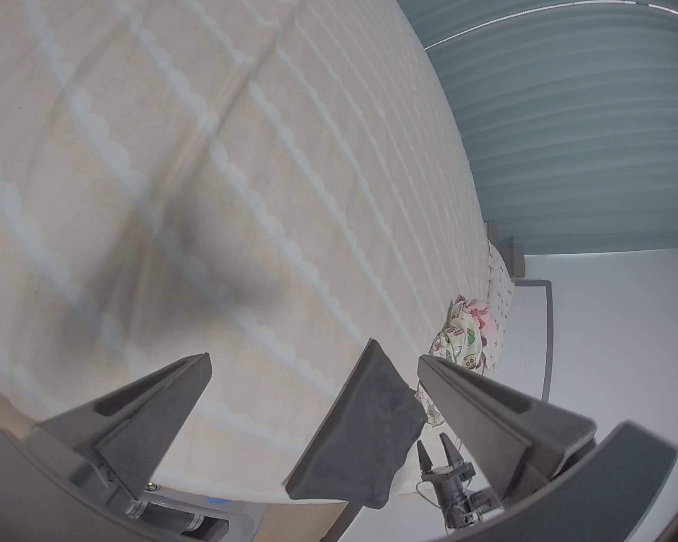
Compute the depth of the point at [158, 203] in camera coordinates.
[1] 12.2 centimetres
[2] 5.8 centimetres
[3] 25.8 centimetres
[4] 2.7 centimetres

[1]

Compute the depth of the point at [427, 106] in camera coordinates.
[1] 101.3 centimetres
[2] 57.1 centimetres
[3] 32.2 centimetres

[2]

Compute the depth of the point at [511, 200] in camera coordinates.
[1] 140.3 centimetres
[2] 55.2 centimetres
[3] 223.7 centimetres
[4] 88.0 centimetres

[1]

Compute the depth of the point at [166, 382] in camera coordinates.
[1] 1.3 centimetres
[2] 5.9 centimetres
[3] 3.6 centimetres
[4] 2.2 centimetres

[2]

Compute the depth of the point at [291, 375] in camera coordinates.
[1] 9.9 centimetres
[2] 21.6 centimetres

[2]

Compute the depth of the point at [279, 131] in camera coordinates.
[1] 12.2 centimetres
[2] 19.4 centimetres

[2]

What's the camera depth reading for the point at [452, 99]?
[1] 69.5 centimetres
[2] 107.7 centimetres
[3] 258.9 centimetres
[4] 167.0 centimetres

[2]

